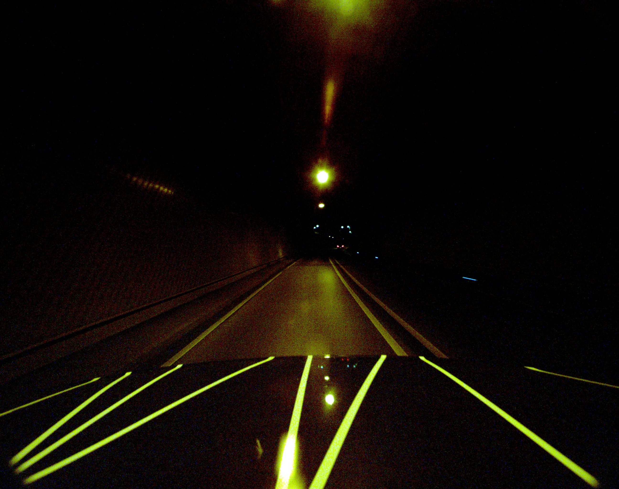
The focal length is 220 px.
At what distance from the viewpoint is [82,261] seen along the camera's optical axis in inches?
127

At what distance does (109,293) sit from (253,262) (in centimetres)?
802

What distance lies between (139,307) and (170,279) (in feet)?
3.23

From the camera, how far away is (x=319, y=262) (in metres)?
17.5

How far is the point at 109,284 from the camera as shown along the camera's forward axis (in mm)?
3622

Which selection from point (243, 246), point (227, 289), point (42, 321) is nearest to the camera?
point (42, 321)

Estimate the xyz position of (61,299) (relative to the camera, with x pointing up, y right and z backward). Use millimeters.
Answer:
(-703, -3346, -2921)

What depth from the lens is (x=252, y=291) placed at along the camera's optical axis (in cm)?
802

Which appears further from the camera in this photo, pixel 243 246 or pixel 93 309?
pixel 243 246

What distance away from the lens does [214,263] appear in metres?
7.31

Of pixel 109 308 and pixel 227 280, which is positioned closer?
pixel 109 308

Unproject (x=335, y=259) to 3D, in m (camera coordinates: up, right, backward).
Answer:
(-1.16, 2.32, -20.08)

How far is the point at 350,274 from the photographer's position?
35.0 ft

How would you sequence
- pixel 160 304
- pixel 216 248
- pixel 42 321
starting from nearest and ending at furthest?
pixel 42 321 → pixel 160 304 → pixel 216 248

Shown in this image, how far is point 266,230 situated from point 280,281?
5.79 m

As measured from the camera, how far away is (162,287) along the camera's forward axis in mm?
4825

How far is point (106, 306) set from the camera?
3534 mm

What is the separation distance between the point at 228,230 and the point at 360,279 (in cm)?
572

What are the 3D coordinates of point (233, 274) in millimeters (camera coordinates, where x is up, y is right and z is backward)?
(-1125, -3141, -8883)

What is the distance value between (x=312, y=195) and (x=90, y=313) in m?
11.7

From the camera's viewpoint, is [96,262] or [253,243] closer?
[96,262]

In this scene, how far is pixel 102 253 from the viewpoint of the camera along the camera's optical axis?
3.50m

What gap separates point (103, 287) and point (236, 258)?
5.76 meters
